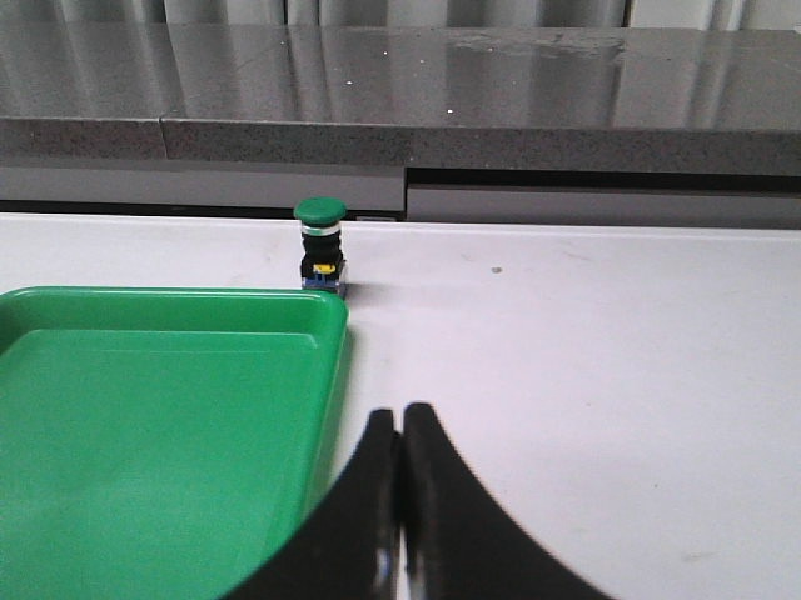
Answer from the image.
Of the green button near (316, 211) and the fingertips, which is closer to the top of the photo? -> The green button near (316, 211)
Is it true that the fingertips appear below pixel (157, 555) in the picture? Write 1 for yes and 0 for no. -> 0
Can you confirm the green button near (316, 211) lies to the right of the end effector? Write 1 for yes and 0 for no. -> 0
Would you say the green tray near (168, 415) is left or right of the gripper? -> Left
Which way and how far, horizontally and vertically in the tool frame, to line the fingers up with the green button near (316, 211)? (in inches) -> Left: 2.3 inches and down: 1.3 inches
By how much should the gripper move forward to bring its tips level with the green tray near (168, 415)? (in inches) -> Approx. 8.7 inches
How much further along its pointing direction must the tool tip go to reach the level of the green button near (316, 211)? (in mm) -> Approx. 329 millimetres
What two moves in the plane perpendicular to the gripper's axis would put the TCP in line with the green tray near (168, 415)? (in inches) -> Left: 5.5 inches and down: 5.1 inches
